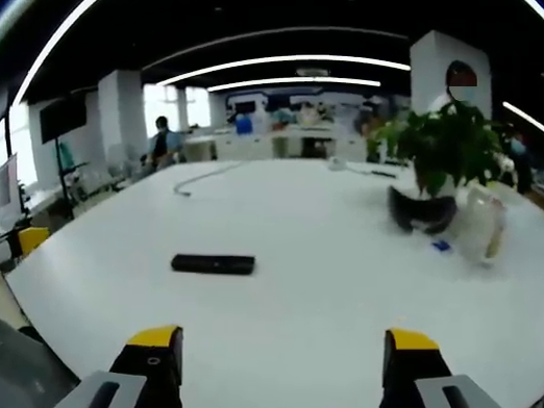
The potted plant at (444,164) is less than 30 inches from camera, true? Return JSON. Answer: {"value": true}
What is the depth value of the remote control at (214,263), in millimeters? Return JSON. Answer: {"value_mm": 348}
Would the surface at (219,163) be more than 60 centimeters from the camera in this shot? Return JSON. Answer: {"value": true}
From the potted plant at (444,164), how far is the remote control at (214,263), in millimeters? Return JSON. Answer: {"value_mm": 511}
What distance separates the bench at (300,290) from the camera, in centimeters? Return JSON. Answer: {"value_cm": 29.7}
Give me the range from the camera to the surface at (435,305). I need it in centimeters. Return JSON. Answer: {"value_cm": 23.0}
